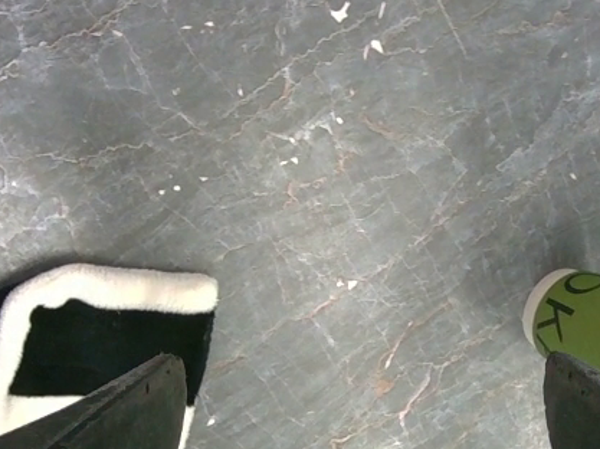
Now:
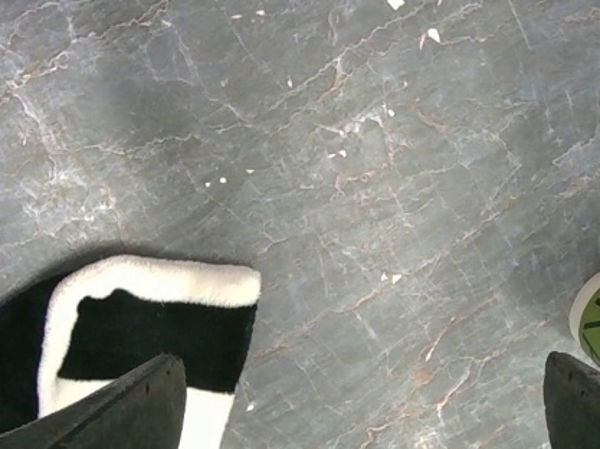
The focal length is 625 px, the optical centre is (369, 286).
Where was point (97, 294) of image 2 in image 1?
[50, 303]
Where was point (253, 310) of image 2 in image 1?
[211, 318]
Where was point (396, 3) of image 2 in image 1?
[339, 16]
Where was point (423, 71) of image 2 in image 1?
[368, 80]
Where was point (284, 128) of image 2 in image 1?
[236, 136]
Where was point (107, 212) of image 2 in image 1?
[59, 221]
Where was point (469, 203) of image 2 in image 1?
[419, 208]
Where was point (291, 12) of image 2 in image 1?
[239, 23]
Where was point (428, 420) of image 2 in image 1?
[391, 430]
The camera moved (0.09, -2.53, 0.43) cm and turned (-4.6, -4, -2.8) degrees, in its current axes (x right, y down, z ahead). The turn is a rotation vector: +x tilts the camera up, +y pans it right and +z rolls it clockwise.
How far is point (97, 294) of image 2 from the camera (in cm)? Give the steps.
In image 1: (50, 303)
Lens distortion: small
With the camera's turn undone = (50, 303) rotated by (4.6, 4, 2.8) degrees = (103, 239)
Parallax in y = 239 - 294 = -55 px
Pixels from centre = 239 - 286 = -47 px
Depth = (focal length · move down - pixels from centre · move ahead) / parallax = (625 · (-2.53) - (-47) · 0.43) / (-55) = (-1581.25 - (-20.21)) / (-55) = -1561.04 / (-55) = 28.4 cm
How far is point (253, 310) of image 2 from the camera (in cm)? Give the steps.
In image 1: (211, 318)
Lens distortion: small
With the camera's turn undone = (211, 318) rotated by (4.6, 4, 2.8) degrees = (257, 261)
Parallax in y = 261 - 310 = -49 px
Pixels from centre = 261 - 286 = -25 px
Depth = (focal length · move down - pixels from centre · move ahead) / parallax = (625 · (-2.53) - (-25) · 0.43) / (-49) = (-1581.25 - (-10.75)) / (-49) = -1570.5 / (-49) = 32.1 cm
